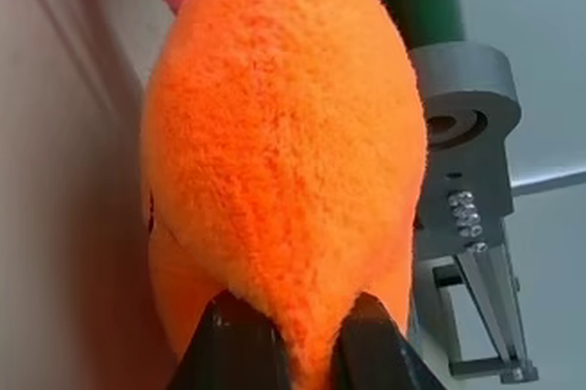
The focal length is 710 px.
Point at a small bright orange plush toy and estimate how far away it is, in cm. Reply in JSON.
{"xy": [284, 127], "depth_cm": 8.2}
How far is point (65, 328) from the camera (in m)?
0.11
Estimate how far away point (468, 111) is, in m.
0.17
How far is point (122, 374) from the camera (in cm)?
12.7
